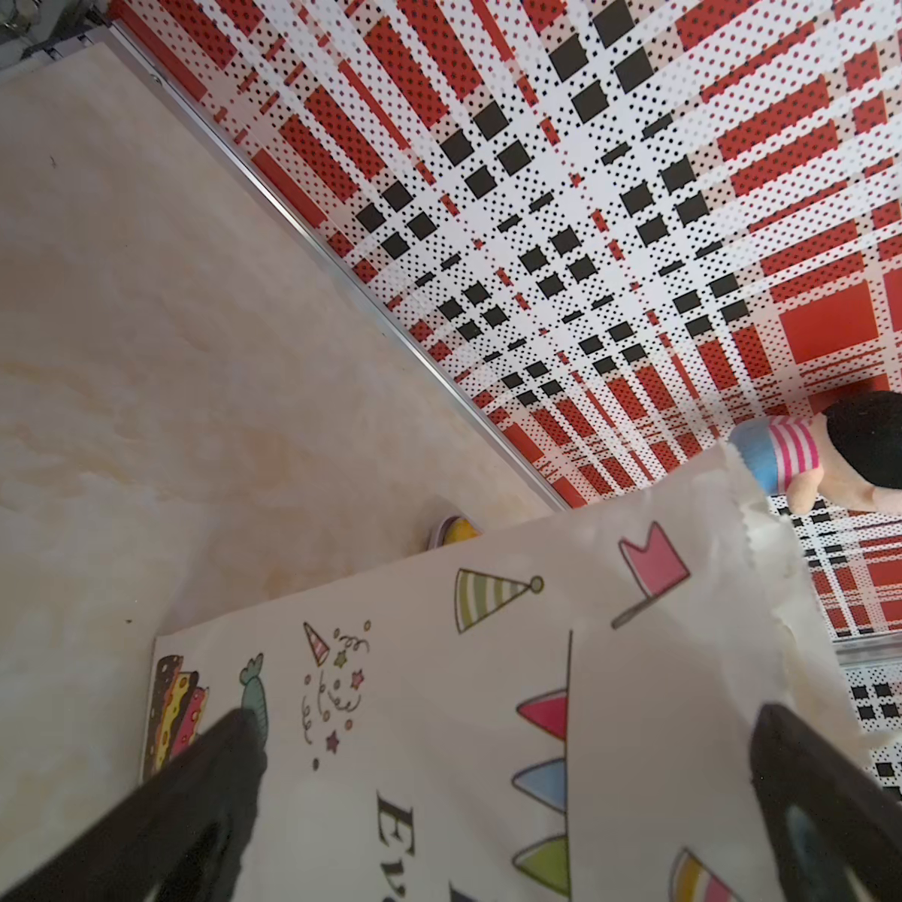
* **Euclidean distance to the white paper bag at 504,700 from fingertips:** 3 centimeters
